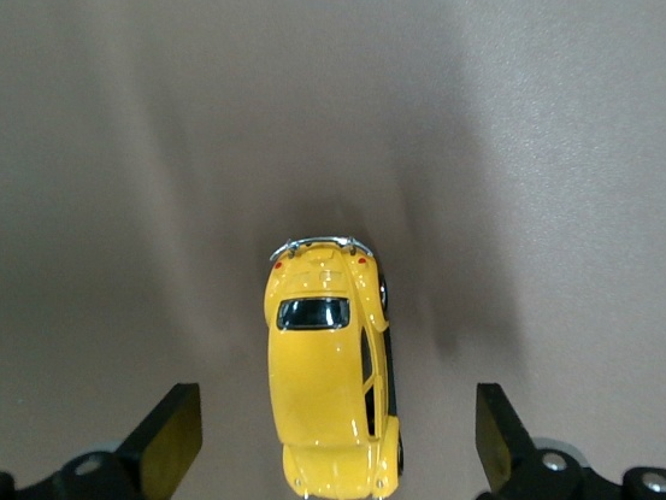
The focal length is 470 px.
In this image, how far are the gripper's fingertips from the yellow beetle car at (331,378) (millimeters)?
7
